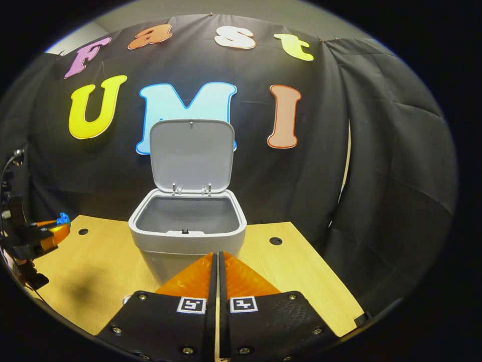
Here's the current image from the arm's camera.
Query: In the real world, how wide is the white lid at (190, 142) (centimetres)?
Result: About 18.9 centimeters
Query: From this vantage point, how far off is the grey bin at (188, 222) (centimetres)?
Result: About 43.0 centimeters
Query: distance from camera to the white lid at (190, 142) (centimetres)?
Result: About 33.8 centimeters
